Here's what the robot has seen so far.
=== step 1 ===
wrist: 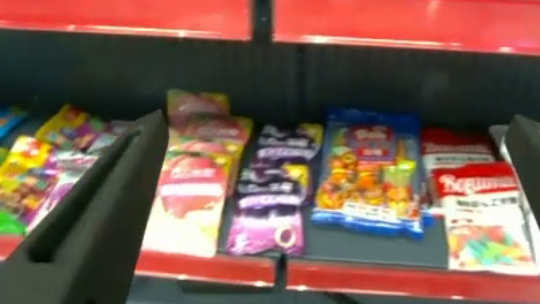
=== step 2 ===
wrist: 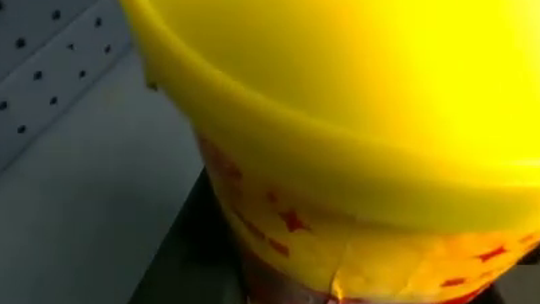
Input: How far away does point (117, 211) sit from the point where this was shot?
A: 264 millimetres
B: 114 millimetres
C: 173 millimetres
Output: A
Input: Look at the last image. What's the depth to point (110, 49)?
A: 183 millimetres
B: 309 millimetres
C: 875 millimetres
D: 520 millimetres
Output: B
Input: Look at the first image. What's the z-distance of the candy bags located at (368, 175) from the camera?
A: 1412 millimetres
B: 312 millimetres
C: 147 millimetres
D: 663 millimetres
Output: D
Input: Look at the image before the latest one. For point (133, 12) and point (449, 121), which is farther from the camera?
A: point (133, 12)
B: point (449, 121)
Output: B
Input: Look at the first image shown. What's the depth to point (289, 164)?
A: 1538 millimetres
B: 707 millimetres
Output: B
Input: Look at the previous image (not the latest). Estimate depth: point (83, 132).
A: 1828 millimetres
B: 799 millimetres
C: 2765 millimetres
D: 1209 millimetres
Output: B
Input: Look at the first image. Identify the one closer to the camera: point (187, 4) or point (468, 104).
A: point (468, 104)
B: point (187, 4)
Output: B
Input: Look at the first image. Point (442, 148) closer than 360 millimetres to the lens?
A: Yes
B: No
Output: B
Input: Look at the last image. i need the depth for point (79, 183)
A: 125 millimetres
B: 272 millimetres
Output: B
